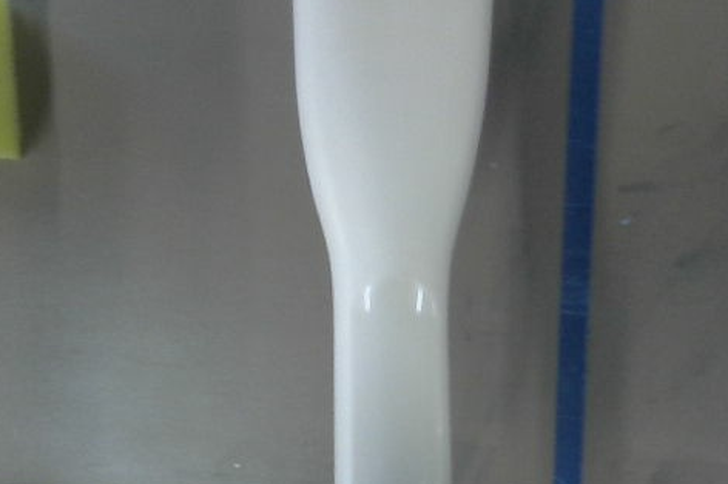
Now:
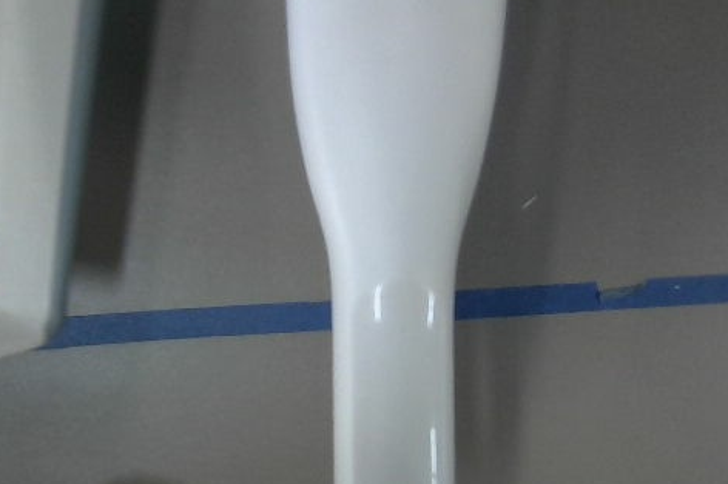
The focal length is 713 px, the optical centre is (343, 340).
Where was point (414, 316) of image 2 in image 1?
moved
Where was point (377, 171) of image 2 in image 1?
moved
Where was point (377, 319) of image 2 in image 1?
moved
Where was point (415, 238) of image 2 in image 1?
moved
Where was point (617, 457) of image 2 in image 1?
out of view
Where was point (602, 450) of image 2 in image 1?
out of view
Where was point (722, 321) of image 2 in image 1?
out of view
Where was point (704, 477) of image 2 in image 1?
out of view
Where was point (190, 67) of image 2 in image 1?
out of view
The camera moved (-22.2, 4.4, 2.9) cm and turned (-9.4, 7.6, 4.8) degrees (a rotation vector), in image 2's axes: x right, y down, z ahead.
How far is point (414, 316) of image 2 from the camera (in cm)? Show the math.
Match in image 1: it moved, so can't triangulate
Estimated depth ~ 12.3 cm
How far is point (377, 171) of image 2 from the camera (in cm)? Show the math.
Match in image 1: it moved, so can't triangulate
Estimated depth ~ 11.9 cm
